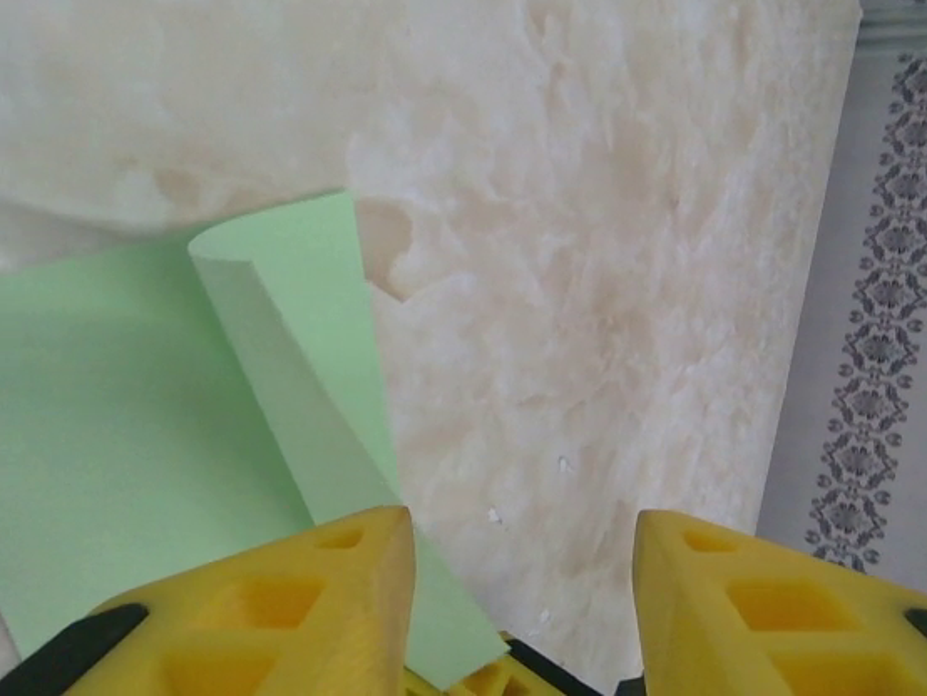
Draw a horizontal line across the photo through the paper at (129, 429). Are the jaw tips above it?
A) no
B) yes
A
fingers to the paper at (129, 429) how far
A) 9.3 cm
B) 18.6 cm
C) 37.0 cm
A
